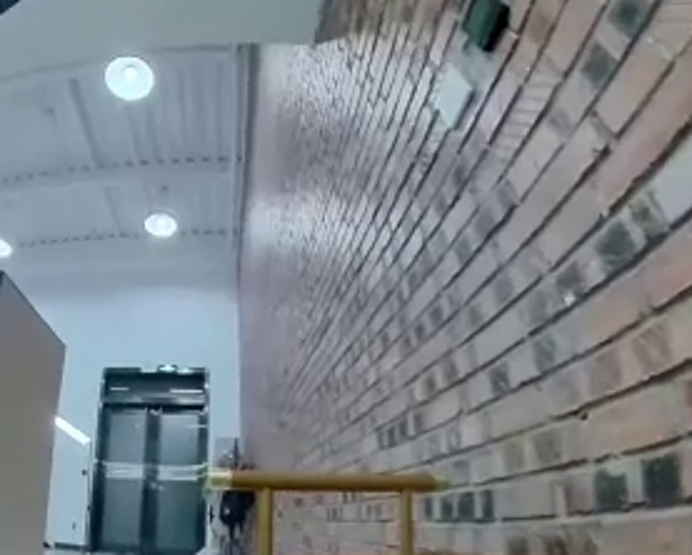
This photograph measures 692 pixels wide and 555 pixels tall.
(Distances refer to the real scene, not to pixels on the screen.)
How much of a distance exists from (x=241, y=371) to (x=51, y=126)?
449.8 cm

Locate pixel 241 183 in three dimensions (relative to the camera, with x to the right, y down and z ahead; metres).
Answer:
(-1.394, -1.374, 5.479)

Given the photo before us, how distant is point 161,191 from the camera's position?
573.8 cm

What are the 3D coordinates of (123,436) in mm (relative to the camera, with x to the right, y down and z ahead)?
(-3291, 2329, 4704)

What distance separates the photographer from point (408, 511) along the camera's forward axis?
1.751 feet

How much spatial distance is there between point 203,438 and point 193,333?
1.78 m

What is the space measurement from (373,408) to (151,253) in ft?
21.48

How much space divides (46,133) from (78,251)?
8.237 ft

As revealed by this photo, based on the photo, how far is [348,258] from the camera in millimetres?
1323

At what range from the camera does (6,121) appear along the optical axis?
388.9 cm

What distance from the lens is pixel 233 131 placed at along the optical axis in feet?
17.29

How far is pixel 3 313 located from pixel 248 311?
11.415ft

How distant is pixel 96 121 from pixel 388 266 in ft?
17.28

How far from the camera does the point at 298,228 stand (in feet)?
6.75

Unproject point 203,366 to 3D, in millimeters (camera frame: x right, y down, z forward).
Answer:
(-2193, 1345, 5636)

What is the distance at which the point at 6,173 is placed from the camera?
4.49 metres

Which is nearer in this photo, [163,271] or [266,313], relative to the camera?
[266,313]

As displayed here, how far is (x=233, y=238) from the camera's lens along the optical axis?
6.61 meters

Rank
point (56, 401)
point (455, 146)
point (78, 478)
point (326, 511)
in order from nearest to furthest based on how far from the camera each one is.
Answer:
point (455, 146) → point (326, 511) → point (56, 401) → point (78, 478)

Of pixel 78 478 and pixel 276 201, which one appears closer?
pixel 276 201

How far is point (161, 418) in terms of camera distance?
16.636 feet

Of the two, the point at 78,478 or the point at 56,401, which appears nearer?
the point at 56,401

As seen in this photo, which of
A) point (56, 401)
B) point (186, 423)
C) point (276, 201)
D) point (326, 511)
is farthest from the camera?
point (186, 423)
